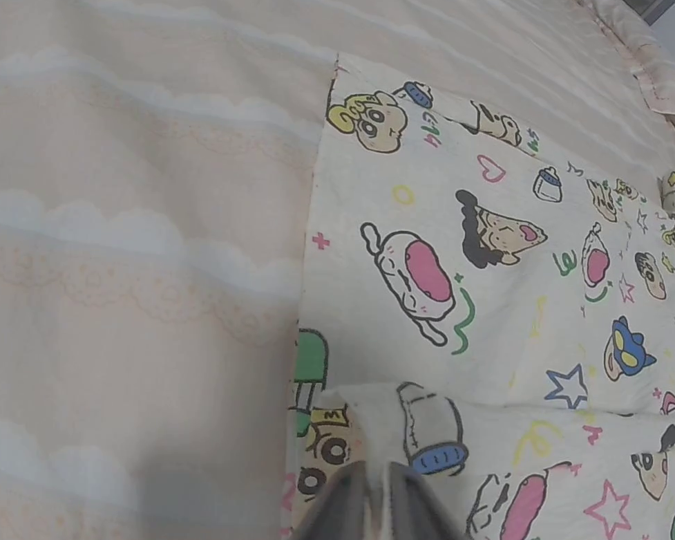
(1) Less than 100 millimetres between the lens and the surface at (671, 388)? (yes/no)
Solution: No.
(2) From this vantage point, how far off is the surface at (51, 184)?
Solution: It's roughly 117 millimetres from the lens.
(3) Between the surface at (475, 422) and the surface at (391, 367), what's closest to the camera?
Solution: That's the surface at (475, 422).
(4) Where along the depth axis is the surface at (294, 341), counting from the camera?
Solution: 122 millimetres.
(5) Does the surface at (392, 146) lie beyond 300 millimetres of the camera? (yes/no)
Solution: No.
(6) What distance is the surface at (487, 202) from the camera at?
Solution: Roughly 191 millimetres from the viewpoint.
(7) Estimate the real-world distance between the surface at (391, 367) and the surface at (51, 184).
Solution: Roughly 147 millimetres.
